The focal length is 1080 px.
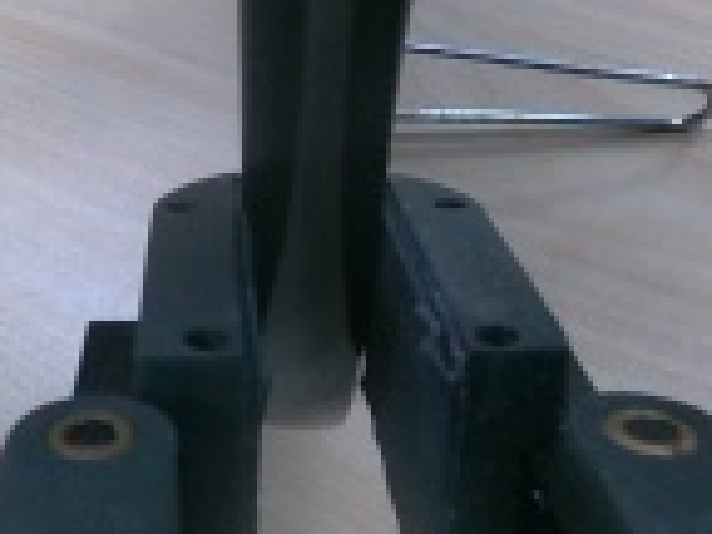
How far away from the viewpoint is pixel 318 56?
8.0 centimetres

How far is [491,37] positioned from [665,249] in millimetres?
61

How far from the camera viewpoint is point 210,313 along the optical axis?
81mm

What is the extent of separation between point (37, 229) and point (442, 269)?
0.495 feet

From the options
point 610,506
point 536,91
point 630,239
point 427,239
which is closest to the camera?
point 610,506

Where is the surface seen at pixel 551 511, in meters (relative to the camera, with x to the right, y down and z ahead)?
(0.013, 0.017, 0.078)

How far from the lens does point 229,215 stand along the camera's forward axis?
9.9cm

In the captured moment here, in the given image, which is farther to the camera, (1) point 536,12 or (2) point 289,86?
(1) point 536,12

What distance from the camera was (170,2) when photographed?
0.250 m

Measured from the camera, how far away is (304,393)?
0.110 m

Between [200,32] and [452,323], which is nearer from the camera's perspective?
[452,323]

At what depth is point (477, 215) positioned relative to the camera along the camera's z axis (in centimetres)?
9.9

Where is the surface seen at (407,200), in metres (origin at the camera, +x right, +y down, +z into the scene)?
(0.005, -0.006, 0.102)

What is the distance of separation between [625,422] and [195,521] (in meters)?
0.030

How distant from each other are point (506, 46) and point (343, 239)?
0.149 meters

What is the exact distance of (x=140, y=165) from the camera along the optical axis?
225 millimetres

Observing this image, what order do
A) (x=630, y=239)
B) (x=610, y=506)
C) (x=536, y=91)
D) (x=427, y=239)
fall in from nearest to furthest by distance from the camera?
(x=610, y=506) → (x=427, y=239) → (x=630, y=239) → (x=536, y=91)

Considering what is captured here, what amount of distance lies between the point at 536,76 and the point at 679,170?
35mm

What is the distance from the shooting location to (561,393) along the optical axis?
0.259 feet

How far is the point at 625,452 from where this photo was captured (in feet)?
0.238

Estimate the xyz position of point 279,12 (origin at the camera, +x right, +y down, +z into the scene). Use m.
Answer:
(-0.006, -0.019, 0.078)

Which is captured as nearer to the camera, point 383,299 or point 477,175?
point 383,299

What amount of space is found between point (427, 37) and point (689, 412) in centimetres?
16.9
